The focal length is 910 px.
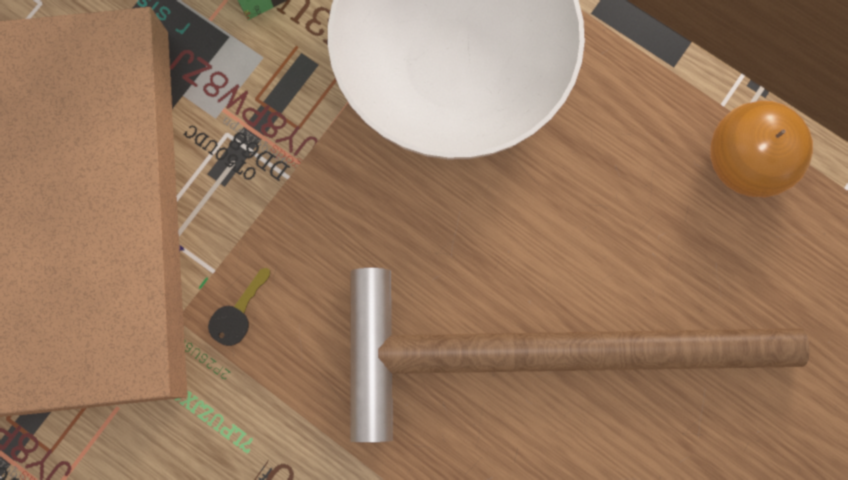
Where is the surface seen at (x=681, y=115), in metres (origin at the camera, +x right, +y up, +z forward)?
(0.180, 0.087, 0.637)

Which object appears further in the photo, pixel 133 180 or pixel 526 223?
pixel 526 223

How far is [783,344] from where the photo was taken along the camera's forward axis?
583mm

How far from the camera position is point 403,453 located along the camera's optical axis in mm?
596

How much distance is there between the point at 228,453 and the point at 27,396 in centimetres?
12.9

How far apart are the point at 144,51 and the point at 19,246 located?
14.9 centimetres

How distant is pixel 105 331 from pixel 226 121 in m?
0.167

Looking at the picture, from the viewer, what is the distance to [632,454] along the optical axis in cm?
59.5

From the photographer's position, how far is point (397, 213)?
625 millimetres

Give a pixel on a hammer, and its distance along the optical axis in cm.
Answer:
(528,352), 58.2 cm

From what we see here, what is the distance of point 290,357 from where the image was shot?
607mm

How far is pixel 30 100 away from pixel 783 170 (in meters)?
0.486

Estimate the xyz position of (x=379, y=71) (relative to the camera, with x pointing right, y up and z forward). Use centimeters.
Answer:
(-3.1, 11.7, 63.3)

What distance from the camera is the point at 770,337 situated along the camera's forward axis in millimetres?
585

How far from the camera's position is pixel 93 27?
0.605 metres

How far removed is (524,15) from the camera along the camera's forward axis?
636 millimetres

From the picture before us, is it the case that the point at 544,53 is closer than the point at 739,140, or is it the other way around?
the point at 739,140
